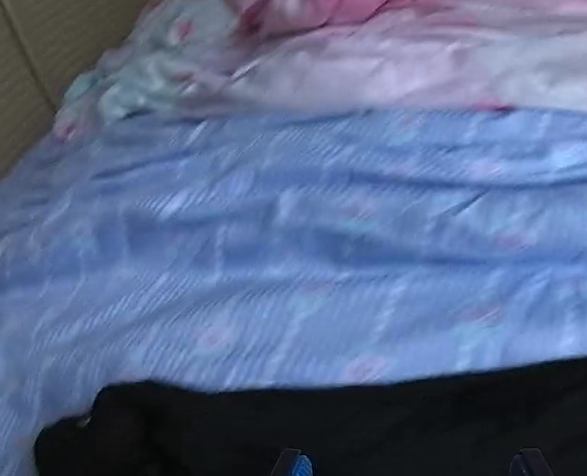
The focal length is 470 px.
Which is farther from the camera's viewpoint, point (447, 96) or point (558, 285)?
point (447, 96)

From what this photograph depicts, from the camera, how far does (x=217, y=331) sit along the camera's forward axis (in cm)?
30.2

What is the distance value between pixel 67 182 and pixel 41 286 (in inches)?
7.79

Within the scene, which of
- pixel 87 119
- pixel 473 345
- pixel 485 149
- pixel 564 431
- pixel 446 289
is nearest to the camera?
pixel 564 431

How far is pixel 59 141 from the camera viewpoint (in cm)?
81.1

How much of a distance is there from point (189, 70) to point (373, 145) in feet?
1.27

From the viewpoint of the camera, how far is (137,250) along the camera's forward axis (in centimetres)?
40.1

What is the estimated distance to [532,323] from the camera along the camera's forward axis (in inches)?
9.01

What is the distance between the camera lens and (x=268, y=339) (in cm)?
28.4

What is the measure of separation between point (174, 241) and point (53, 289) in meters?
0.15

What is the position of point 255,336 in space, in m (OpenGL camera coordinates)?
(-0.024, -0.060, -0.289)

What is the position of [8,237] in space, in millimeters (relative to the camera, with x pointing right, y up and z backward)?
(-372, 20, -532)

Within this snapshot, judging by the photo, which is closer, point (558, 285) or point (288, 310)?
point (558, 285)

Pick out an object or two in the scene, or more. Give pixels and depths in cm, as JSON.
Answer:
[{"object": "black pants", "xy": [480, 455], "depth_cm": 18.7}, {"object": "blue striped bedspread", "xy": [403, 233], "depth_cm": 29.2}]

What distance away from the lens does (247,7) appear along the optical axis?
70.8cm

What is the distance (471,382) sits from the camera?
0.709 feet

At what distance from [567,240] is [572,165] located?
3.60 inches

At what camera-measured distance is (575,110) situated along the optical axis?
0.33 metres
